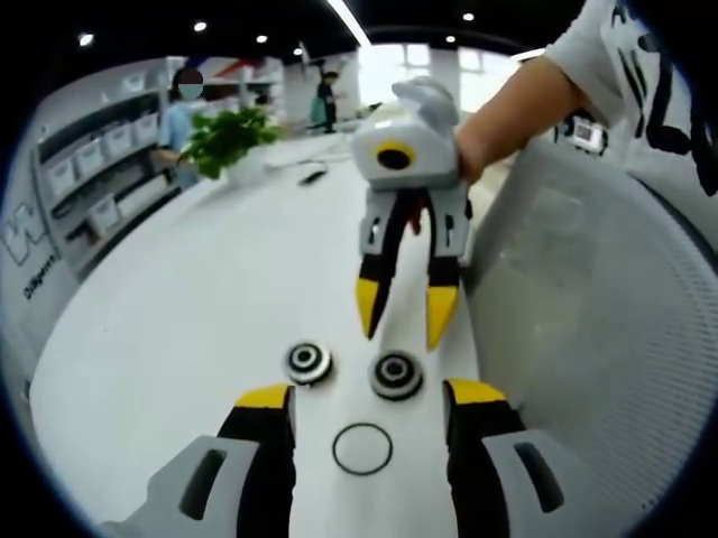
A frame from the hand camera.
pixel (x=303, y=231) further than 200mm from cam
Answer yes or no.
yes

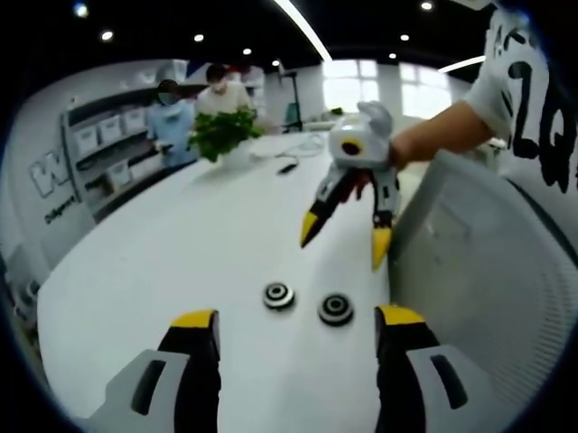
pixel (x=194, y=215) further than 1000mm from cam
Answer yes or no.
no

